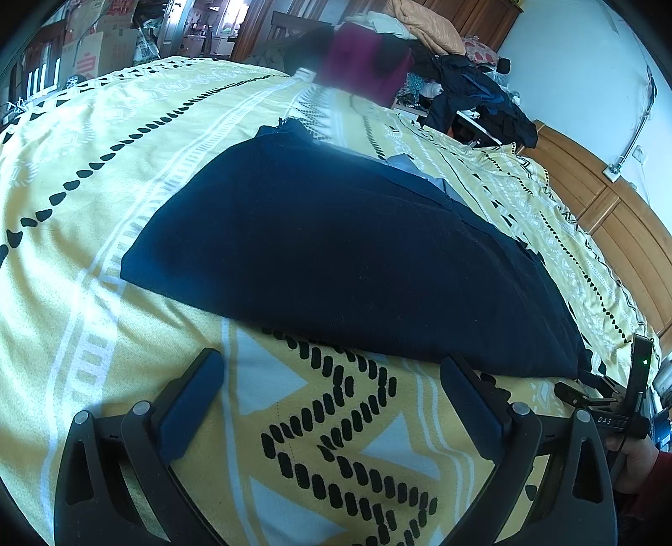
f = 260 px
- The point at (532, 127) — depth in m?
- 1.00 m.
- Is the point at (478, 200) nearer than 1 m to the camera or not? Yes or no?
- Yes.
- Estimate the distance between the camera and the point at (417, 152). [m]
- 0.54 m.
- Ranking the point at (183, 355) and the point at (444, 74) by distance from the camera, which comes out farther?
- The point at (444, 74).
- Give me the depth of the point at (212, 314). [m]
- 0.12 m.
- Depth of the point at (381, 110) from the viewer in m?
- 0.93 m.
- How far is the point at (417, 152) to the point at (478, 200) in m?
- 0.18 m.
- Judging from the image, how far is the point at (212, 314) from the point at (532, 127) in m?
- 1.78 m.
